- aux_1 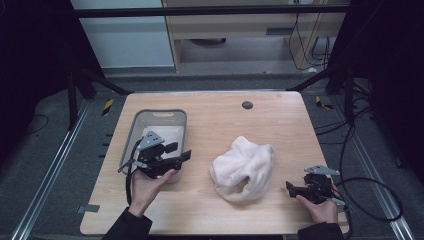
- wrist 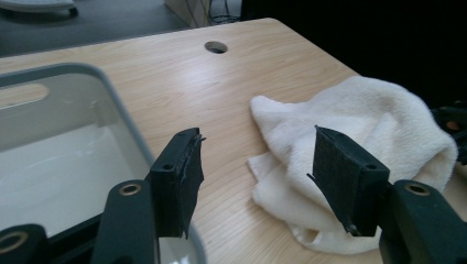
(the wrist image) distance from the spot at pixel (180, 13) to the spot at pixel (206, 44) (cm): 154
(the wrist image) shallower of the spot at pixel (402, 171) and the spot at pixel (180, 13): spot at pixel (402, 171)
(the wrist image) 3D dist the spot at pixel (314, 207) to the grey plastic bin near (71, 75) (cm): 29
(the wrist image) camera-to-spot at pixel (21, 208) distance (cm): 24
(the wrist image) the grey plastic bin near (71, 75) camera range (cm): 26
